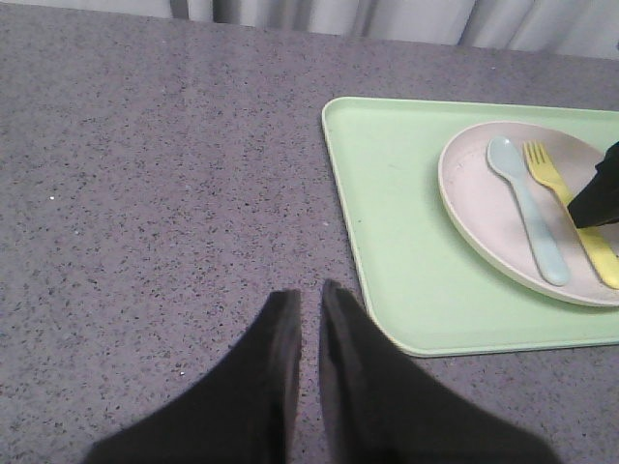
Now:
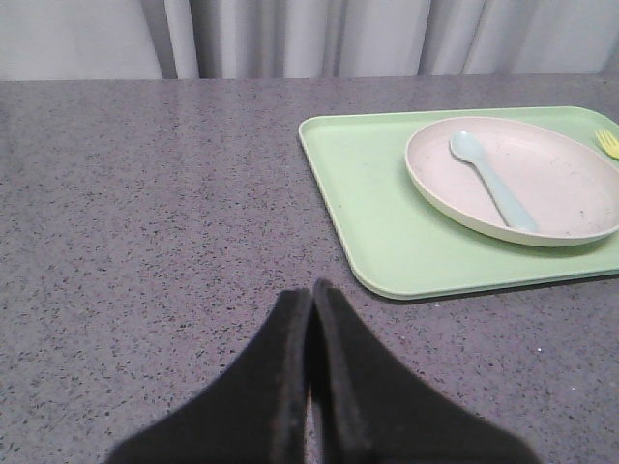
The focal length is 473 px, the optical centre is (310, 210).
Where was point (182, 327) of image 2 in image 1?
[177, 366]
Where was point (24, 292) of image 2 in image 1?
[6, 304]
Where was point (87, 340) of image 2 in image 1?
[73, 375]
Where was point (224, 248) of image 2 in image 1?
[230, 265]
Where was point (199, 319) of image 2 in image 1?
[197, 358]
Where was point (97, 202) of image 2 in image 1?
[90, 187]
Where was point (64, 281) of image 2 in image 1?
[50, 293]
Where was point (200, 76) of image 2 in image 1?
[214, 19]
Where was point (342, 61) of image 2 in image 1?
[377, 18]
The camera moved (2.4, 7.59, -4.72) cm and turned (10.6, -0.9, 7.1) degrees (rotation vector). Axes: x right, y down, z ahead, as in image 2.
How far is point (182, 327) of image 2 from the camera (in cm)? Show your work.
Match in image 1: (177, 366)
Lens distortion: small
With the camera's turn undone = (177, 366) rotated by (-10.6, 0.9, -7.1) degrees = (201, 486)
Parallax in y = 486 - 327 = 159 px
Pixels from centre = 486 - 210 = 276 px
Depth = (focal length * move down - pixels from centre * move ahead) / parallax = (473 * 7.59 - 276 * (-4.72)) / 159 = (3590.07 - (-1302.72)) / 159 = 4892.79 / 159 = 30.8 cm
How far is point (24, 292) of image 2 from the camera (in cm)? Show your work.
Match in image 1: (6, 304)
Lens distortion: small
With the camera's turn undone = (6, 304) rotated by (-10.6, 0.9, -7.1) degrees = (18, 437)
Parallax in y = 437 - 292 = 145 px
Pixels from centre = 437 - 210 = 227 px
Depth = (focal length * move down - pixels from centre * move ahead) / parallax = (473 * 7.59 - 227 * (-4.72)) / 145 = (3590.07 - (-1071.44)) / 145 = 4661.51 / 145 = 32.1 cm
